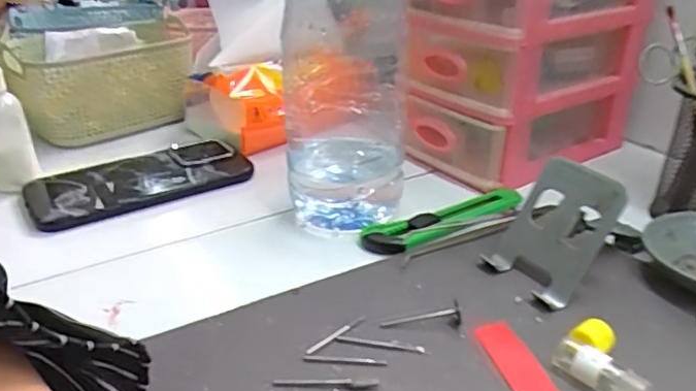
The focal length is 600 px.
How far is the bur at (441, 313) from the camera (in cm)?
32.6
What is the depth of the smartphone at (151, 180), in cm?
48.2
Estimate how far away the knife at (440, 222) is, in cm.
42.6
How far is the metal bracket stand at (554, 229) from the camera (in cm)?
35.3
